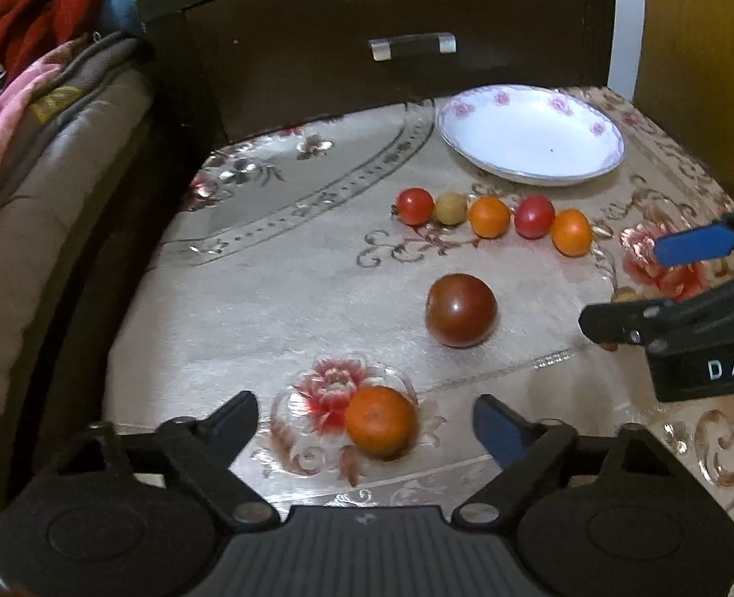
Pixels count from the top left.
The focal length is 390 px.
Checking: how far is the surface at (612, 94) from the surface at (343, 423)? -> Roughly 0.510 m.
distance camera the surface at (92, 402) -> Roughly 0.195 m.
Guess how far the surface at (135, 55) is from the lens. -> Roughly 0.306 m.
